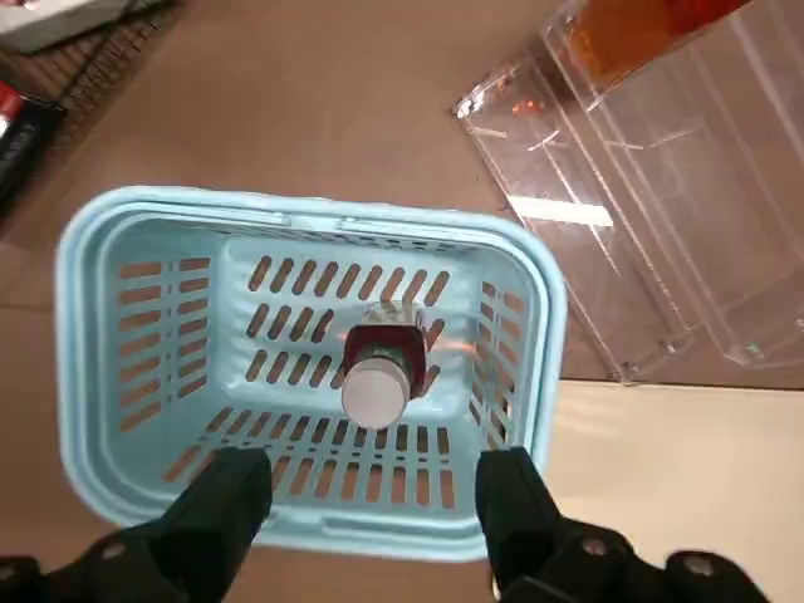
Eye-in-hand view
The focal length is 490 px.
the turquoise slotted plastic basket real width (cm): 32
estimated depth of the turquoise slotted plastic basket (cm): 46
